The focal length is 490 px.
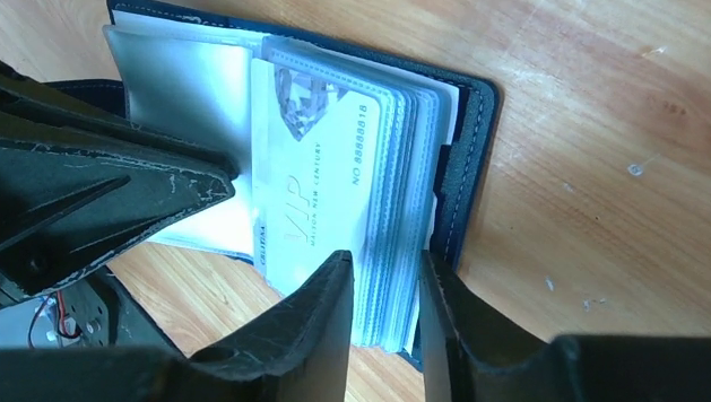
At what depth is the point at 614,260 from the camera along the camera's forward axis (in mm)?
119

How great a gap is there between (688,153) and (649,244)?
0.024 m

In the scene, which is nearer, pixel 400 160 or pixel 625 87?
pixel 625 87

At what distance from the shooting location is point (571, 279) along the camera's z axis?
0.421ft

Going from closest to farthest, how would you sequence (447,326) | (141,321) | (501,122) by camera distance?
(447,326) → (501,122) → (141,321)

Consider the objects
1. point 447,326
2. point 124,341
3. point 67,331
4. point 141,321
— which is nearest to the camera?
point 447,326

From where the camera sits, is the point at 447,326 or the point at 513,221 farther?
the point at 513,221

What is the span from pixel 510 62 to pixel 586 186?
37 mm

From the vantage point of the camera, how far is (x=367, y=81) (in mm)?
133

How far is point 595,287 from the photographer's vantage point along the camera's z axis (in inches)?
4.90

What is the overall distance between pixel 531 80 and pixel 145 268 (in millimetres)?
266

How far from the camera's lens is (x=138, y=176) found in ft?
0.569

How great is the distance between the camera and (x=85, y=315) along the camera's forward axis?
373 mm

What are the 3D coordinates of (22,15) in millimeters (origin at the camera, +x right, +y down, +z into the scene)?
(-199, -111, 301)

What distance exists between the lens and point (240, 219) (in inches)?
8.01

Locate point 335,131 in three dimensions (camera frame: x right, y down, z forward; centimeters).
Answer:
(-0.6, -2.0, 14.4)

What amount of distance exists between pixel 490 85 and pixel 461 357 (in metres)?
0.080

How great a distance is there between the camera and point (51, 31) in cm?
28.3

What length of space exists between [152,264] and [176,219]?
13.1cm

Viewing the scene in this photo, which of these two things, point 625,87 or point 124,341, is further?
point 124,341

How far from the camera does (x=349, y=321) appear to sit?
0.140 m

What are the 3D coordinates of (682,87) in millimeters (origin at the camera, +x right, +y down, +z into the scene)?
(69, -24, 98)

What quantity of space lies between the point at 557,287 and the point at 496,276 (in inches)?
0.72
